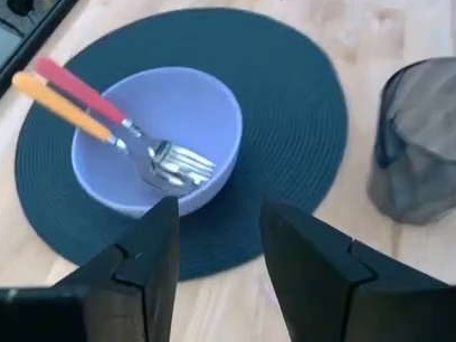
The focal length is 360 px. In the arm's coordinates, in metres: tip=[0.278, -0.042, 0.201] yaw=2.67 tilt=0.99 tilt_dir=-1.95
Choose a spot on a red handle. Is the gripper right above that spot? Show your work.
Red handle: pixel (77, 91)
Going straight down, the gripper lands at: (235, 328)
Error right in the picture ≈ -0.123 m
Error up in the picture ≈ 0.181 m
Picture right, in the arm's axes = (cos(yaw), sin(yaw)) = (cos(2.67), sin(2.67)) = (-0.891, 0.454)
Picture up, in the arm's axes = (-sin(yaw), cos(yaw)) = (-0.454, -0.891)
Move = error right × picture right + error up × picture up = -0.123 × (-0.891, 0.454) + 0.181 × (-0.454, -0.891) = (0.027, -0.217) m
Target = tip + move = (0.278, -0.042) + (0.027, -0.217) = (0.305, -0.259) m
Length of the move = √(0.027² + (-0.217)²) = 0.219 m
Lined up (within 0.02 m)? 0.219 ≥ 0.02, so no
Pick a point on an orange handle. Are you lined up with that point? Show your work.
Orange handle: pixel (57, 106)
Going straight down, the gripper lands at: (235, 328)
Error right in the picture ≈ -0.135 m
Error up in the picture ≈ 0.160 m
Picture right, in the arm's axes = (cos(yaw), sin(yaw)) = (cos(2.67), sin(2.67)) = (-0.891, 0.454)
Picture up, in the arm's axes = (-sin(yaw), cos(yaw)) = (-0.454, -0.891)
Move = error right × picture right + error up × picture up = -0.135 × (-0.891, 0.454) + 0.160 × (-0.454, -0.891) = (0.048, -0.204) m
Target = tip + move = (0.278, -0.042) + (0.048, -0.204) = (0.326, -0.246) m
Length of the move = √(0.048² + (-0.204)²) = 0.210 m
Lined up (within 0.02 m)? 0.210 ≥ 0.02, so no
